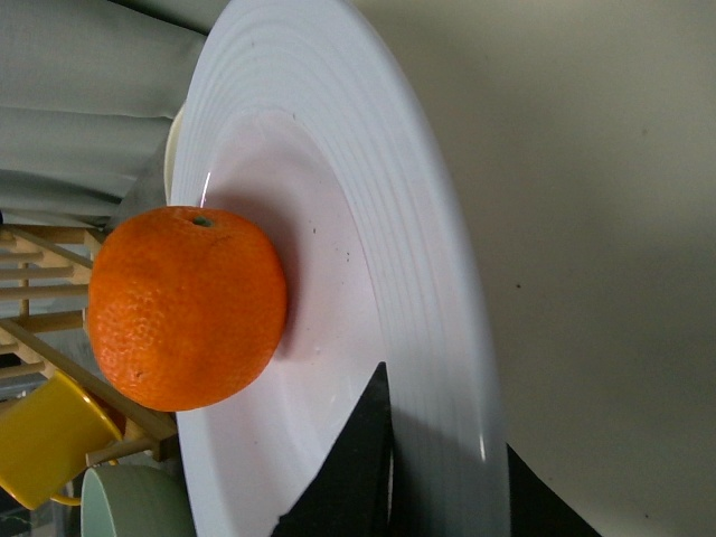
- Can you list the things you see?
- Orange, white plate, yellow mug, pale green cup, wooden rack, grey curtain, dark gripper tips
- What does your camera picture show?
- It shows an orange fruit on a white plate, with cups, a wooden rack and grey fabric off to the left.
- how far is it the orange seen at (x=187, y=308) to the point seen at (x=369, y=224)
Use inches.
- 3.1 inches
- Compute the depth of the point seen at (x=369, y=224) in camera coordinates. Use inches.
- 3.1 inches
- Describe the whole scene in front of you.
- An orange citrus fruit rests on a white plate with a ridged rim, which sits on a pale surface, and the view appears turned on its side. Off to the left are a wooden rack, a yellow mug and a pale green cup, with grey folded fabric above them. Dark pointed shapes, likely my gripper's fingers, reach in from the bottom edge.
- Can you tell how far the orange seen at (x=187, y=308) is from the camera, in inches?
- 5.3 inches
